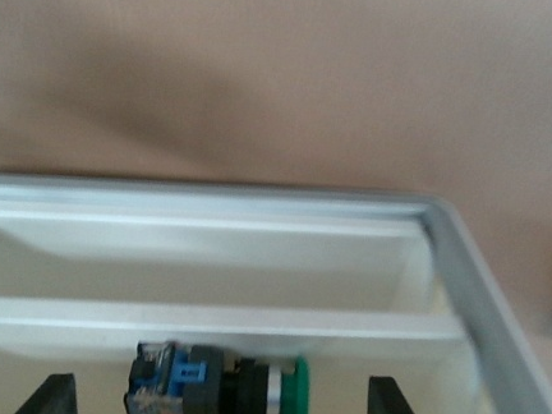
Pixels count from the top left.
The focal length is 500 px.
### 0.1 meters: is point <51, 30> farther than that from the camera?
Yes.

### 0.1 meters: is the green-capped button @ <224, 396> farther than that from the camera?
Yes.

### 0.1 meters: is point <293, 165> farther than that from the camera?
Yes.

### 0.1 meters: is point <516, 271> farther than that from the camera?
Yes.

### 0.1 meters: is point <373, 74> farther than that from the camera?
Yes.

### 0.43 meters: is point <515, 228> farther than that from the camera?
No.

